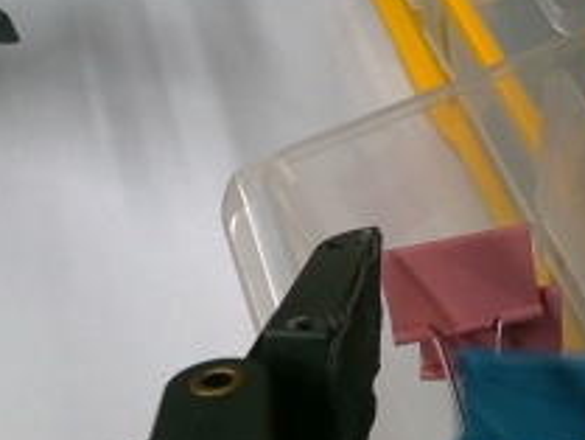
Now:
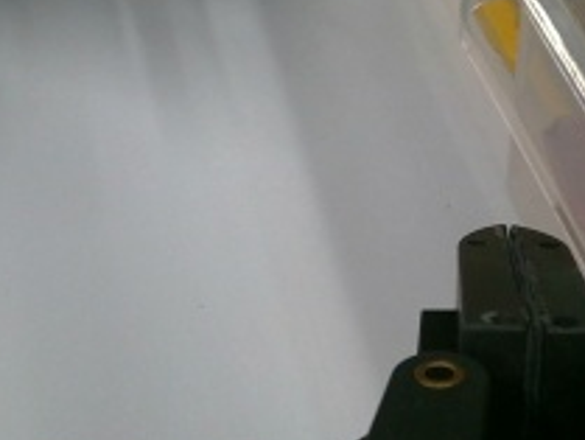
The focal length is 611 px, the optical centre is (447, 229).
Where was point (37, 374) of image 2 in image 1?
[13, 438]
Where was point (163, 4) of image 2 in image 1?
[129, 87]
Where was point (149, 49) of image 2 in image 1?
[116, 130]
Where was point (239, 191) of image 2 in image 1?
[196, 261]
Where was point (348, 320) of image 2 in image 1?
hidden
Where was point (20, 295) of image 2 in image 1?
out of view
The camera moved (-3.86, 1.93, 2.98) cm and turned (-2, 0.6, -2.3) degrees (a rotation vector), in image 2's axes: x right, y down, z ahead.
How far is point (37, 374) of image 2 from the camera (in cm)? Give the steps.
Same point in image 1: (13, 438)
Lens distortion: small
Without the rotation = (13, 438) rotated by (2, -0.6, 2.3) degrees = (0, 398)
Parallax in x = 0 - 37 = -37 px
Pixels from centre = 0 - 447 = -447 px
Depth = (focal length * move right - pixels from centre * move ahead) / parallax = (611 * (-3.86) - (-447) * 2.98) / (-37) = (-2358.46 - (-1332.06)) / (-37) = -1026.4 / (-37) = 27.7 cm
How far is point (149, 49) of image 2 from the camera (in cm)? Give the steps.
Same point in image 1: (116, 130)
Lens distortion: small
Without the rotation = (116, 130) rotated by (2, -0.6, 2.3) degrees = (110, 94)
Parallax in y = 94 - 49 = 45 px
Pixels from centre = 94 - 229 = -135 px
Depth = (focal length * move down - pixels from centre * move ahead) / parallax = (611 * 1.93 - (-135) * 2.98) / 45 = (1179.23 - (-402.3)) / 45 = 1581.53 / 45 = 35.1 cm
